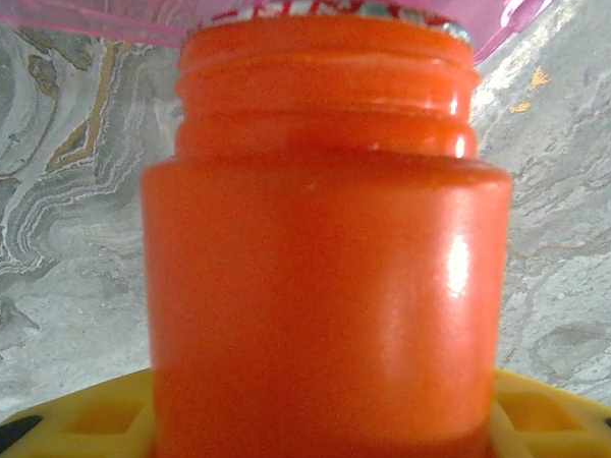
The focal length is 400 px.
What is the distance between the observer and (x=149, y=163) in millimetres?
113

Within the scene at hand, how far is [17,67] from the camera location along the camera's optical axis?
99 mm

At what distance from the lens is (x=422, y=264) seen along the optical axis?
2.07 inches

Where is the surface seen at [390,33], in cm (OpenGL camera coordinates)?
(1.1, 2.6, -5.2)

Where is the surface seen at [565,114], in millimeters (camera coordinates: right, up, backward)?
(67, 29, -100)

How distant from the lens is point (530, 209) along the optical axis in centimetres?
11.7

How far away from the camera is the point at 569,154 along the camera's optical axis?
106 millimetres

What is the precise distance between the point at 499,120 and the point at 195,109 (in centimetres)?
7.9

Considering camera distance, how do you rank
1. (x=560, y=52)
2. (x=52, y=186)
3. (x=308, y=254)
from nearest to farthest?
(x=308, y=254)
(x=560, y=52)
(x=52, y=186)

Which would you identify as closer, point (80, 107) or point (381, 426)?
point (381, 426)

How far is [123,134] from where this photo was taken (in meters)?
0.108

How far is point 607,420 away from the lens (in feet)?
0.201

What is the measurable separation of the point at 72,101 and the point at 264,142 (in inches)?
3.00

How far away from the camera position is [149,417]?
68mm

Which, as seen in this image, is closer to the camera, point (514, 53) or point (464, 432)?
point (464, 432)

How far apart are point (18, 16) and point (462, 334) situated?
0.374 feet

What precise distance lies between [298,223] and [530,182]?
90 mm

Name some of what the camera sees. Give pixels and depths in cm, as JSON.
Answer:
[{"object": "orange bottle", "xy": [326, 288], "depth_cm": 5.2}]
